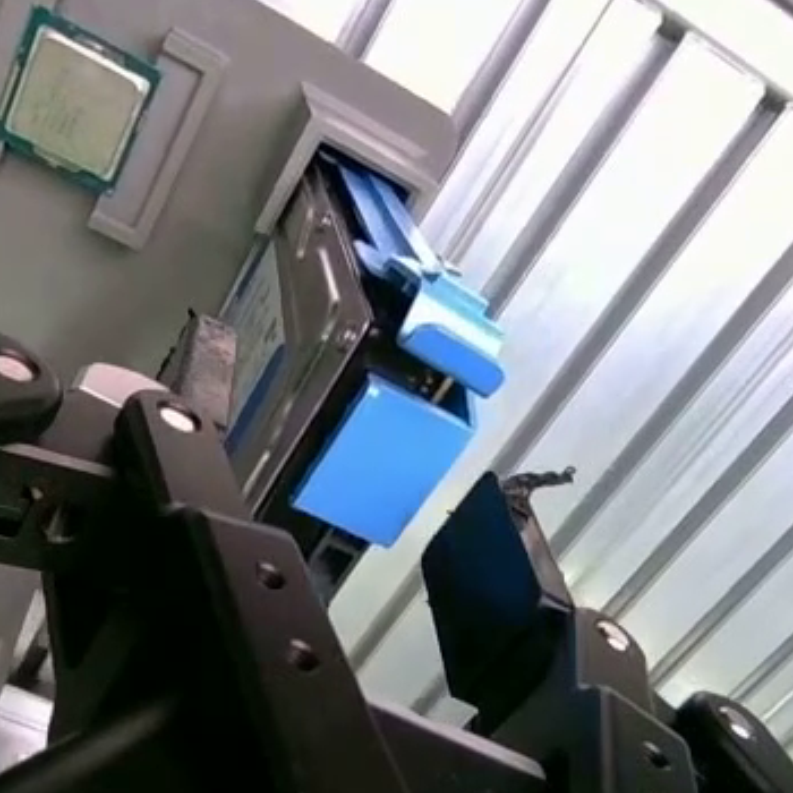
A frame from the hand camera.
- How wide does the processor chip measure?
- About 4 cm, judging by the image.
